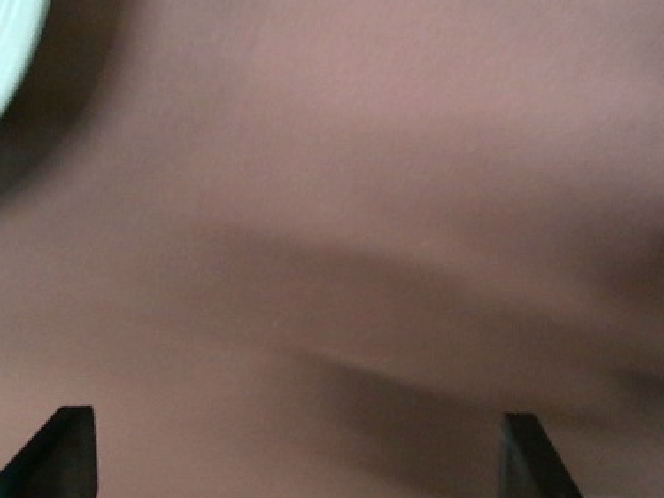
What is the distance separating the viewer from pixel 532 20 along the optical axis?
176mm

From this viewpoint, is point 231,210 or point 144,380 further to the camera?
point 144,380

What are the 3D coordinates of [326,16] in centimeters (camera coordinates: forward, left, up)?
(18.2, 0.1, 6.3)

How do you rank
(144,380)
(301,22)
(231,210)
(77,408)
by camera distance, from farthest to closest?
(144,380)
(231,210)
(301,22)
(77,408)

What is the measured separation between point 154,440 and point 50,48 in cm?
13.4

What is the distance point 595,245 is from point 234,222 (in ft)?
0.349

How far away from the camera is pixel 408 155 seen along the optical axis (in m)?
0.194

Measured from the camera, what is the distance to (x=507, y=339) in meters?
0.212

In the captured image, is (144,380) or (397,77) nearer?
(397,77)

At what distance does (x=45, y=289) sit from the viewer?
0.738 ft

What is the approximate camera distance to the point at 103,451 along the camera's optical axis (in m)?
0.247

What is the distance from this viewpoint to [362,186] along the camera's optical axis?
0.654ft

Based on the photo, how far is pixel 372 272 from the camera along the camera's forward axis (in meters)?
0.209

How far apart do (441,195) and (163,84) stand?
86 millimetres

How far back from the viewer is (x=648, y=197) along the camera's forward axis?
0.190m

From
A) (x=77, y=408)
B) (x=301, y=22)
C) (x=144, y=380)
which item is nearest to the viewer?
(x=77, y=408)

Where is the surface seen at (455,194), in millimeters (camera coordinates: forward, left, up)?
(197, -36, 16)

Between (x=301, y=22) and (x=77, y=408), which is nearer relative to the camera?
(x=77, y=408)

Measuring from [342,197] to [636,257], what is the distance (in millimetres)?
87

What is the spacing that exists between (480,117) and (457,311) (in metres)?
0.060

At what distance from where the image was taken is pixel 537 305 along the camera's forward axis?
207 millimetres

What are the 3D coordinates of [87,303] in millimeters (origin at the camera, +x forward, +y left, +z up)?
(225, 79, -17)

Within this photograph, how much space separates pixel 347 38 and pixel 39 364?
0.150 meters
